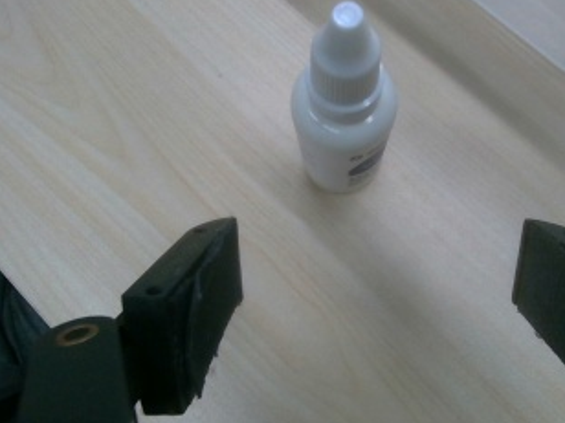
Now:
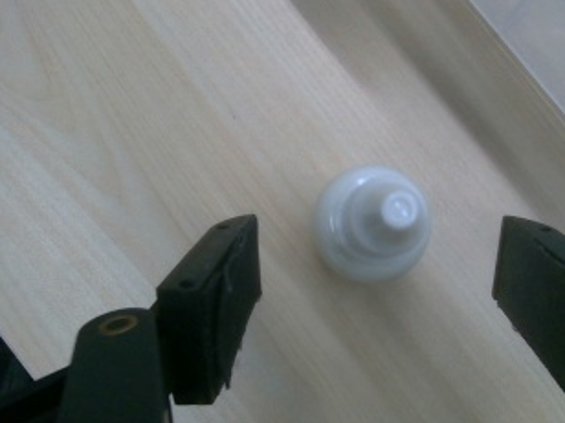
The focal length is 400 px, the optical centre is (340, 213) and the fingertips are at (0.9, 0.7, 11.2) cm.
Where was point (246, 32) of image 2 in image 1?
[222, 5]
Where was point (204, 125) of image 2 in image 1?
[194, 85]
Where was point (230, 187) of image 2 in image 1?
[222, 135]
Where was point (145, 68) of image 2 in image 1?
[138, 46]
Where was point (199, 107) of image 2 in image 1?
[187, 71]
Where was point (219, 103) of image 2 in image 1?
[205, 65]
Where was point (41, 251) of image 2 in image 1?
[56, 214]
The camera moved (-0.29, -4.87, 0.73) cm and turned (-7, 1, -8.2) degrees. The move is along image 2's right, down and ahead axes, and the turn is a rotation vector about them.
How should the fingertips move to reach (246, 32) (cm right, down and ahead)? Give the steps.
In image 1: (222, 5)
Lens distortion: small
Without the rotation = (222, 5) rotated by (7, -1, 8.2) degrees = (242, -80)
Parallax in y = -80 − 32 = -112 px
Pixels from centre = -80 − 213 = -293 px
Depth = (focal length × move down − pixels from centre × move ahead) ÷ parallax = (400 × (-4.87) − (-293) × 0.73) ÷ (-112) = (-1948 − (-213.89)) ÷ (-112) = -1734.11 ÷ (-112) = 15.5 cm
Right of the camera = (x − centre x) × depth ÷ focal length = (246 − 340) × 15.5 ÷ 400 = -3.6 cm
Down from the camera = (y − centre y) × depth ÷ focal length = (32 − 213) × 15.5 ÷ 400 = -7.0 cm
From the fingertips = (right, down, depth) − fingertips = (-3.6, -7.0, 15.5) − (0.9, 0.7, 11.2) = (-4.5, -7.7, 4.3) cm
Between the fingers? no
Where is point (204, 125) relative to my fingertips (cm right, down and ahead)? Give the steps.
In image 1: (194, 85)
Lens distortion: small
Without the rotation = (194, 85) rotated by (7, -1, 8.2) degrees = (203, 6)
Parallax in y = 6 − 125 = -119 px
Pixels from centre = 6 − 213 = -207 px
Depth = (focal length × move down − pixels from centre × move ahead) ÷ parallax = (400 × (-4.87) − (-207) × 0.73) ÷ (-119) = (-1948 − (-151.11)) ÷ (-119) = -1796.89 ÷ (-119) = 15.1 cm
Right of the camera = (x − centre x) × depth ÷ focal length = (204 − 340) × 15.1 ÷ 400 = -5.1 cm
Down from the camera = (y − centre y) × depth ÷ focal length = (125 − 213) × 15.1 ÷ 400 = -3.3 cm
From the fingertips = (right, down, depth) − fingertips = (-5.1, -3.3, 15.1) − (0.9, 0.7, 11.2) = (-6.0, -4.0, 3.9) cm
Between the fingers? no
